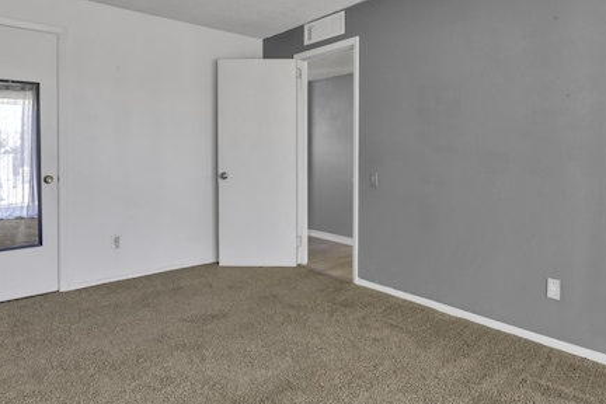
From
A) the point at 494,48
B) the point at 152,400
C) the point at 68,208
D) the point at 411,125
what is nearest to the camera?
the point at 152,400

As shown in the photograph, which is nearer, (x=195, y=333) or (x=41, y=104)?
(x=195, y=333)

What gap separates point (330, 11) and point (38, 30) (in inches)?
95.4

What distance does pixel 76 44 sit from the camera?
359 centimetres

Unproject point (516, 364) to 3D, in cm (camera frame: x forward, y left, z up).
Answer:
(223, -120, -90)

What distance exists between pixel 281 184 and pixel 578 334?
2.83 metres

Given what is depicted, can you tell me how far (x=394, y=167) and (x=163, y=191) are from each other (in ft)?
7.64

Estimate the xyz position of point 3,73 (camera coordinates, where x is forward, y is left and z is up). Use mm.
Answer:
(3339, 2308, 1019)

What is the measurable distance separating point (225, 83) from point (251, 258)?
6.03ft

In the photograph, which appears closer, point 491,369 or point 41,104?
point 491,369

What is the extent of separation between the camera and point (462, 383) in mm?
2082

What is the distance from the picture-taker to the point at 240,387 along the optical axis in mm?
2164

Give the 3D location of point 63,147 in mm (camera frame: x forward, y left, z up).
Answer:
(3626, 1993, 477)

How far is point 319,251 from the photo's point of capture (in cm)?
501

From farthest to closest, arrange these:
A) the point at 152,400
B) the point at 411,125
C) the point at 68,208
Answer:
the point at 68,208, the point at 411,125, the point at 152,400

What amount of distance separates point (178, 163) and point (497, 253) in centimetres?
312

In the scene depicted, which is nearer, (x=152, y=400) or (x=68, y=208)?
(x=152, y=400)

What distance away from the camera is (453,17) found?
269cm

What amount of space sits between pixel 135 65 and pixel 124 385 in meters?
2.84

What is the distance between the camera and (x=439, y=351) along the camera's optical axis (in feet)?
7.94

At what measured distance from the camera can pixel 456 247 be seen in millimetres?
2855

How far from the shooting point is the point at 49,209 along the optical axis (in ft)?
12.0

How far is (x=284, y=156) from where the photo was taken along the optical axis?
13.7ft
